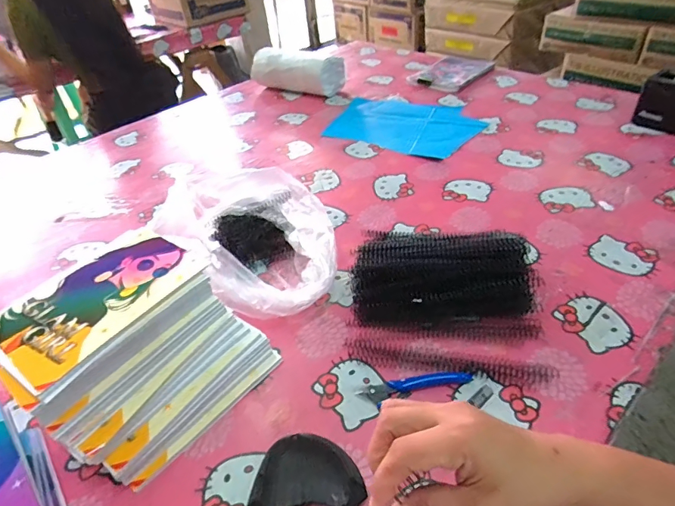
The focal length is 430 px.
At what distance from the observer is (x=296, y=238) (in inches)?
23.72

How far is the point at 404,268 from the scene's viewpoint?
559 mm

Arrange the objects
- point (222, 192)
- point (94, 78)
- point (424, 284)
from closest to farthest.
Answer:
point (424, 284) < point (222, 192) < point (94, 78)

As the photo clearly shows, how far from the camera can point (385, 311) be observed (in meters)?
0.54

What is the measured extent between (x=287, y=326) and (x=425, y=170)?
1.413 feet

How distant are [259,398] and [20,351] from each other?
24.1 centimetres

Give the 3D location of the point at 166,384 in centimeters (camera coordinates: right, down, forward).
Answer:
(-18.1, 13.8, 45.3)

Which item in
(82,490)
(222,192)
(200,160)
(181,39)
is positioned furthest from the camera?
(181,39)

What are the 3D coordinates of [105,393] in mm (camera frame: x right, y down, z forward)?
(-225, 136, 416)

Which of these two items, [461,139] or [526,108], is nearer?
[461,139]

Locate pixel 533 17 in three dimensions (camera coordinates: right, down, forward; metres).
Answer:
(0.986, -1.185, 2.164)

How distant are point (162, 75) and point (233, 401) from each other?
1.58 m

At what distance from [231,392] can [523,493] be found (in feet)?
1.09

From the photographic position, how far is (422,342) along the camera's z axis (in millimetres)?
519

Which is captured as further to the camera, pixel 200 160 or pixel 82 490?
pixel 200 160

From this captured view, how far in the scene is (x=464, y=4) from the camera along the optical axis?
210.4 centimetres

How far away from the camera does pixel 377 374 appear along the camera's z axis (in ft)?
1.63

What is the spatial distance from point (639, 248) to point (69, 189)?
3.414ft

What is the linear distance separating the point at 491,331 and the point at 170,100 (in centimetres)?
167.0

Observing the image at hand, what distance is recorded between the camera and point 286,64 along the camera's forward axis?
1.14 metres

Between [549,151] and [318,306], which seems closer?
[318,306]

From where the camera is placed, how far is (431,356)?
500 millimetres

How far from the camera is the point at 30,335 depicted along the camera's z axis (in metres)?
0.43
